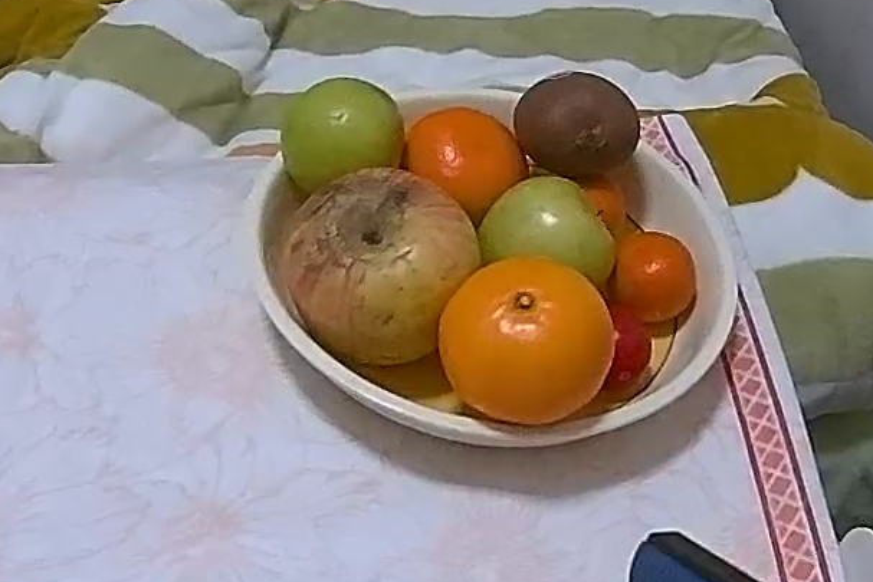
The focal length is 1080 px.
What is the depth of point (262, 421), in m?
0.405
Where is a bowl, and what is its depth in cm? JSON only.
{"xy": [660, 197], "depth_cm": 45.9}
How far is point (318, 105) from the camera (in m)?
0.431
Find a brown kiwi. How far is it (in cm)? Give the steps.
Location: (580, 127)
Edges: (552, 76), (601, 174)
Size in pixels = √((601 - 552)² + (174 - 76)²) = 110 px
True size ≈ 4.6 cm
Depth = focal length × true size / size in pixels = 1080 × 4.6 / 110 = 45.2 cm
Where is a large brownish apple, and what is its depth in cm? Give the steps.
Location: (373, 256)
Edges: (327, 348), (419, 177)
Size in pixels = √((419 - 327)² + (348 - 177)²) = 194 px
True size ≈ 7.1 cm
Depth = focal length × true size / size in pixels = 1080 × 7.1 / 194 = 39.5 cm
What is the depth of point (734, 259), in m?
0.417
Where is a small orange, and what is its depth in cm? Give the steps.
Location: (524, 328)
Edges: (439, 341), (614, 341)
Size in pixels = 614 - 439 = 175 px
True size ≈ 6.0 cm
Depth = focal length × true size / size in pixels = 1080 × 6.0 / 175 = 37.0 cm
